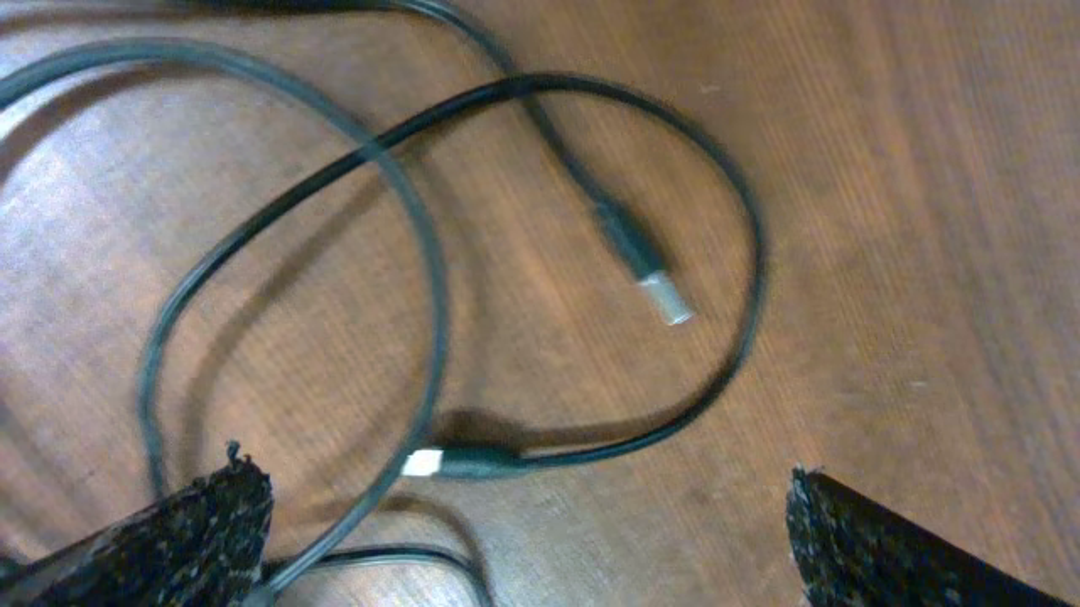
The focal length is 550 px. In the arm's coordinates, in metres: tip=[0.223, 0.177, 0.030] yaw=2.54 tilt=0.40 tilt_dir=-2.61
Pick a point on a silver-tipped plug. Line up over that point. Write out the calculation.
Silver-tipped plug: at (658, 285)
Going straight down, the gripper lands at: (507, 424)
Error right in the image ≈ 0.038 m
Error up in the image ≈ 0.035 m
Image right, in the arm's axes = (cos(yaw), sin(yaw)) = (cos(2.54), sin(2.54)) = (-0.824, 0.566)
Image up, in the arm's axes = (-sin(yaw), cos(yaw)) = (-0.566, -0.824)
Move = error right × image right + error up × image up = 0.038 × (-0.824, 0.566) + 0.035 × (-0.566, -0.824) = (-0.051, -0.007) m
Goal = tip + move = (0.223, 0.177) + (-0.051, -0.007) = (0.172, 0.170) m
Length of the move = √((-0.051)² + (-0.007)²) = 0.051 m
Lined up already (within 0.02 m)? 0.051 ≥ 0.02, so no
